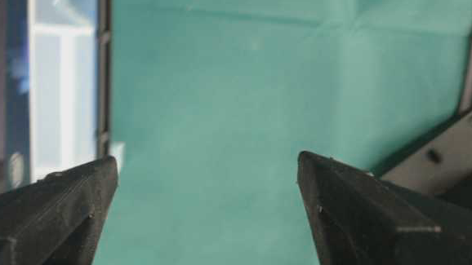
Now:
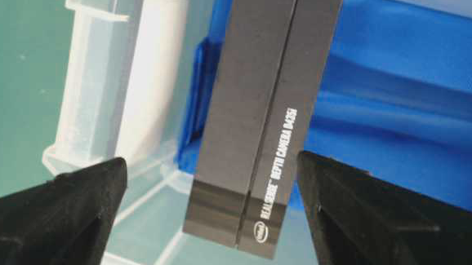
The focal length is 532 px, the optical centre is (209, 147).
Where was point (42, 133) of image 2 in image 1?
out of view
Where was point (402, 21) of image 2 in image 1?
out of view
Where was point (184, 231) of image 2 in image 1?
out of view
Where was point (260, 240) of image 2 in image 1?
out of view
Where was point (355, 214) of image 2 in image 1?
on the gripper
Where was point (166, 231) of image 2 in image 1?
out of view
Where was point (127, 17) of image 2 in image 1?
out of view
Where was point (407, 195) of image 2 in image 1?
on the gripper
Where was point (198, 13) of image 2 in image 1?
out of view
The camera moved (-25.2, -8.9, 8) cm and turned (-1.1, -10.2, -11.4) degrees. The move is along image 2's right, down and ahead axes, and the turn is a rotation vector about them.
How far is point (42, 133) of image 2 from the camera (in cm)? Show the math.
In image 1: out of view, so can't triangulate
Estimated depth ≈ 44.1 cm
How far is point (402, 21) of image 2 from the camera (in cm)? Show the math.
In image 1: out of view, so can't triangulate
Estimated depth ≈ 31.9 cm
